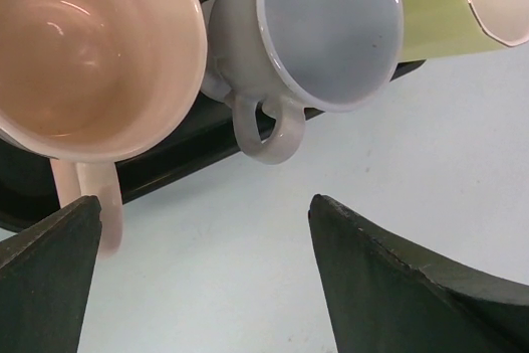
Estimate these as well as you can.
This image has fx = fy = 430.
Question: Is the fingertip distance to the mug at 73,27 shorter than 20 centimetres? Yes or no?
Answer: Yes

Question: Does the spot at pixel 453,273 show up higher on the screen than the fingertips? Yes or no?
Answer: No

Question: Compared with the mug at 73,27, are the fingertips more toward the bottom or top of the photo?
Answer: Bottom

